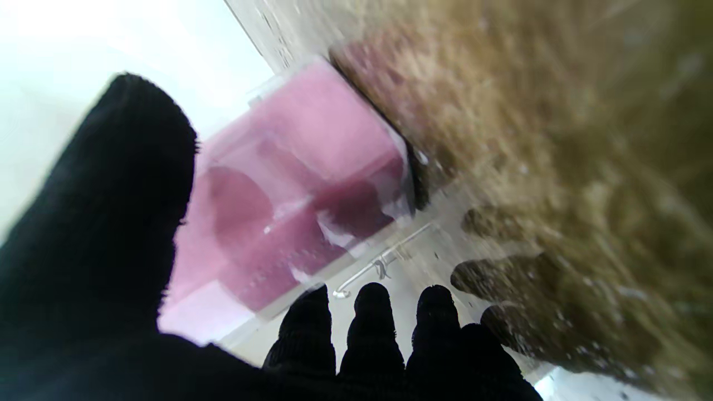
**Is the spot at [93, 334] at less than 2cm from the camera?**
No

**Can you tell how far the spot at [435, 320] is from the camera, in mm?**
117mm

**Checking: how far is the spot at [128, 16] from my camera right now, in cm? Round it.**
42cm

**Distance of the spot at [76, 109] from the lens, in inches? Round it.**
16in

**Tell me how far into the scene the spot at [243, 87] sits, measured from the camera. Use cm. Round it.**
46cm

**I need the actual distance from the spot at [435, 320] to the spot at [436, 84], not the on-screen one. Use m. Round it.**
0.09m

